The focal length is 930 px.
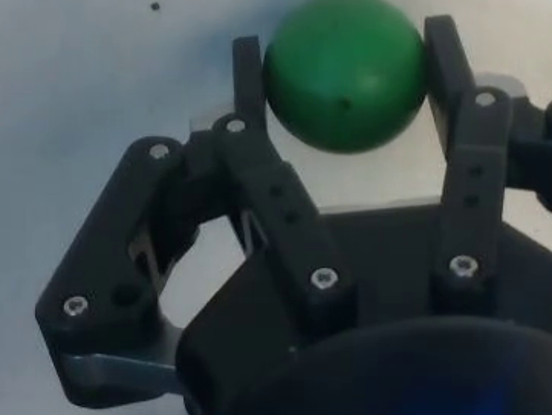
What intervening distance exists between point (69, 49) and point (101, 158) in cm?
4.1

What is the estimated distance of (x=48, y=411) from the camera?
382mm

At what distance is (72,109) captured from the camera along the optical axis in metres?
0.29

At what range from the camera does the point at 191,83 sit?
0.29 metres

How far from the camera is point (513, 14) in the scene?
0.912 feet

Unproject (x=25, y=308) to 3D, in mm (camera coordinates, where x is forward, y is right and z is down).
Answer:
(345, -94, 38)

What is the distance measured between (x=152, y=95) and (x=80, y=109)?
0.02 meters

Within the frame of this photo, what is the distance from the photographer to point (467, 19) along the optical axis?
0.28 metres

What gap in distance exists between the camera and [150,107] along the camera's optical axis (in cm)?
29.3

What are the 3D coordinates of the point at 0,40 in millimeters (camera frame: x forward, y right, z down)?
(276, -83, -50)

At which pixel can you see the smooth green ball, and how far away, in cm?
(344, 71), 21.5 cm

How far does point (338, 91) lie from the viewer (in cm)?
21.5

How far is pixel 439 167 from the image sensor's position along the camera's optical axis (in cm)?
31.2

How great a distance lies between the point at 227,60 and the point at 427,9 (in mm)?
61
